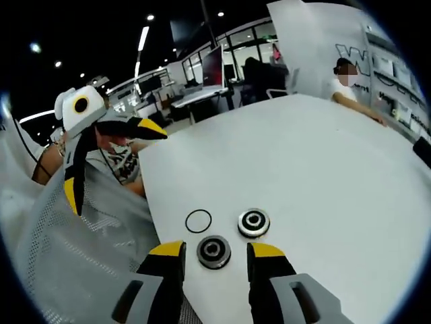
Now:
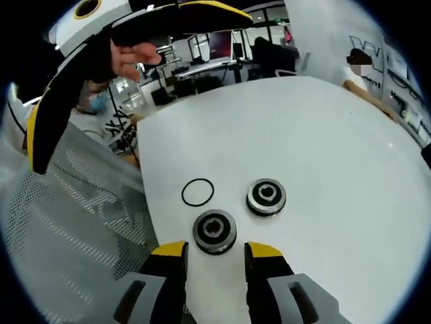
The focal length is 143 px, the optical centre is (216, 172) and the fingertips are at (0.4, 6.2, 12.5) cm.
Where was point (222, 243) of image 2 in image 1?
[220, 260]
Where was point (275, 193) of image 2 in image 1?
[260, 220]
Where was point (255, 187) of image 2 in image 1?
[244, 216]
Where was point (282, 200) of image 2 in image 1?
[266, 224]
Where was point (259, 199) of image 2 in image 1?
[247, 225]
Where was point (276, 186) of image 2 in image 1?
[261, 214]
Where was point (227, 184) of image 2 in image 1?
[223, 210]
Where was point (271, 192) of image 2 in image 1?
[257, 219]
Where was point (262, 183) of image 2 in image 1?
[249, 213]
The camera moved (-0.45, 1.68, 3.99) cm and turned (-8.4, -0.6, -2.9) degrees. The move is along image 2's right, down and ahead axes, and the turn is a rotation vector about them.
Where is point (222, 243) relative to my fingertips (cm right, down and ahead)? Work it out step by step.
In image 1: (220, 260)
Lens distortion: too large to triangulate
Depth ≈ 11.5 cm
Right of the camera ≈ 0.5 cm
Down from the camera ≈ 6.3 cm
From the fingertips = (right, down, depth) − fingertips = (0.5, 6.3, 11.5) − (0.4, 6.2, 12.5) = (0.1, 0.1, -1.0) cm
If I closed now, would that point be between the fingertips? yes
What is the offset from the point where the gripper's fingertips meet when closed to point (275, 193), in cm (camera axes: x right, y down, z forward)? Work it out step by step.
In image 1: (260, 220)
Lens distortion: small
Without the rotation = (260, 220) rotated by (8.4, 0.6, 2.9) degrees = (258, 200)
Parallax in x = 258 − 275 = -17 px
Pixels from centre = 258 − 216 = 42 px
Depth = (focal length × move right − pixels from centre × move ahead) ÷ parallax = (143 × (-0.45) − 42 × 3.99) ÷ (-17) = (-64.35 − 167.58) ÷ (-17) = -231.93 ÷ (-17) = 13.6 cm
Right of the camera ≈ 6.0 cm
Down from the camera ≈ 2.2 cm
From the fingertips = (right, down, depth) − fingertips = (6.0, 2.2, 13.6) − (0.4, 6.2, 12.5) = (5.6, -4.0, 1.1) cm
If I closed now, would that point be between the fingertips? no
